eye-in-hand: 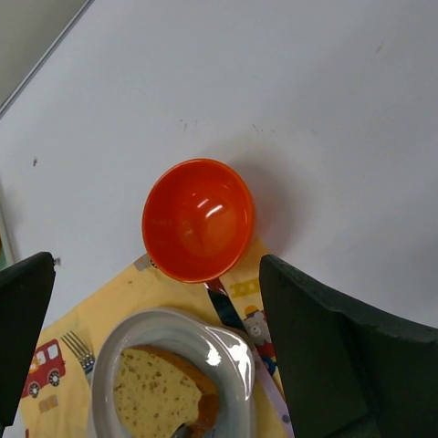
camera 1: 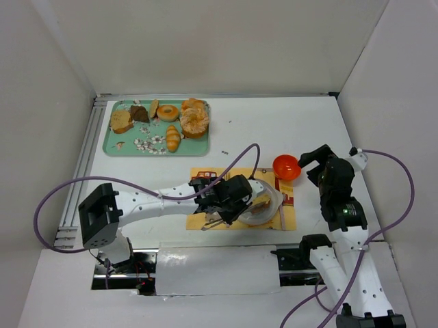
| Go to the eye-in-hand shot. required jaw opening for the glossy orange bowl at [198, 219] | 4.3 inches |
